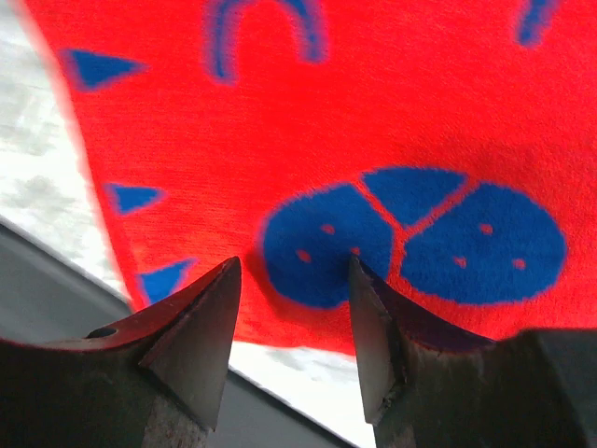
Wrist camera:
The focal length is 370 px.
### distance camera the spot at pixel (256, 65)
120 mm

### Please tell me the depth of the spot at pixel (225, 170) as seen from the camera.
141 mm

### Which is closer to the camera if you compare the spot at pixel (206, 397) and the spot at pixel (25, 247)?
the spot at pixel (206, 397)

### Need to know if the spot at pixel (272, 170) is further from the camera than the spot at pixel (244, 417). Yes or no?
no

